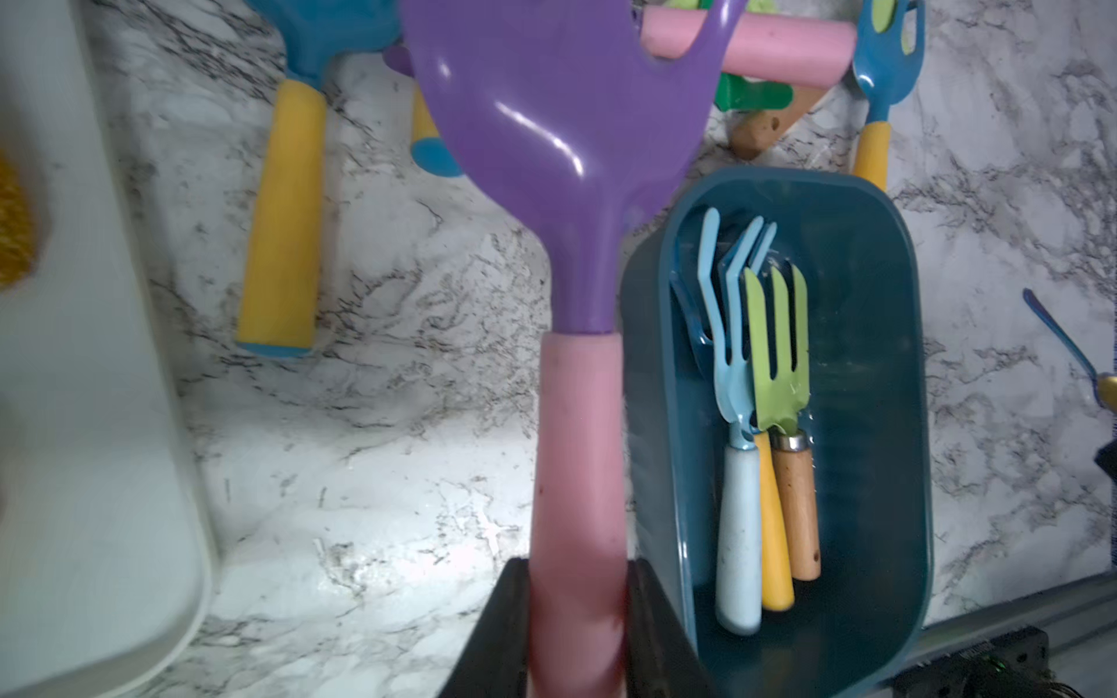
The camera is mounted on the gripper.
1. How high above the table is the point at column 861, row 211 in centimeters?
6 cm
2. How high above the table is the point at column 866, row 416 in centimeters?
4 cm
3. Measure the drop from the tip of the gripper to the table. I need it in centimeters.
11 cm
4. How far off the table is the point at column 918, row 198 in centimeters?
0 cm
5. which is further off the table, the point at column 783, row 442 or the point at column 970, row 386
the point at column 783, row 442
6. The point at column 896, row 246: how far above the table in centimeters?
6 cm
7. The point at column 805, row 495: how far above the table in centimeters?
3 cm
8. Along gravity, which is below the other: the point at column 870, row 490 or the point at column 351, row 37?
the point at column 351, row 37
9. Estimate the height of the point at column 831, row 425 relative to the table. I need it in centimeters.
2 cm
